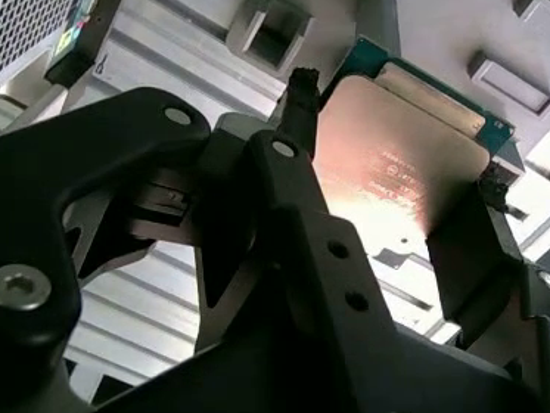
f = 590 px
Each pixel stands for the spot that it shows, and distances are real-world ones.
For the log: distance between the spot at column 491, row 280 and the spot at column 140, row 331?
483 mm
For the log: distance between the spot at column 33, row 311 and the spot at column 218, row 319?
40 mm
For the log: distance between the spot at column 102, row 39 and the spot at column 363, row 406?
359 mm
